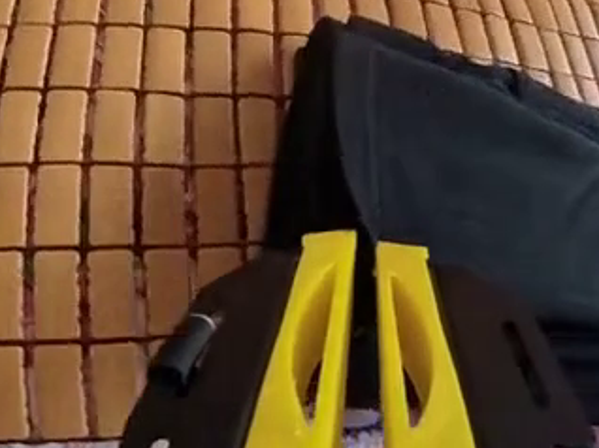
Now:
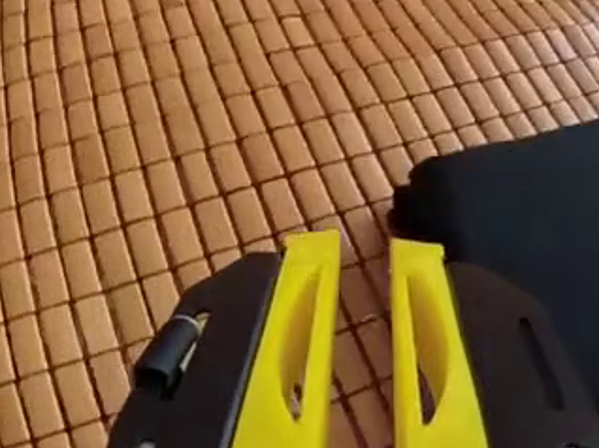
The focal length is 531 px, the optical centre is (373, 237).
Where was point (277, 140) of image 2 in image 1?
[428, 12]
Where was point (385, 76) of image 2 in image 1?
[539, 2]
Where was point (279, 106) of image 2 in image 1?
out of view
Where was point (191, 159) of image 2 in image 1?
out of view
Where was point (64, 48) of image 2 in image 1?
out of view
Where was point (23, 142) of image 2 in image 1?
out of view
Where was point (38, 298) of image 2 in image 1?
[99, 71]
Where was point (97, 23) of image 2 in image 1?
out of view
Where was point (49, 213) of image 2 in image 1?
out of view
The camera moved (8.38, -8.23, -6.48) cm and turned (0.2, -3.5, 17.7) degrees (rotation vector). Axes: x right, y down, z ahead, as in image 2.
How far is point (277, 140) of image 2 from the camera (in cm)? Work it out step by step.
Same point in image 1: (428, 12)
Lens distortion: too large to triangulate
Estimated depth ≈ 40.3 cm
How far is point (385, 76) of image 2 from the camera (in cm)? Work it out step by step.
Same point in image 1: (539, 2)
Lens distortion: too large to triangulate
Estimated depth ≈ 45.1 cm
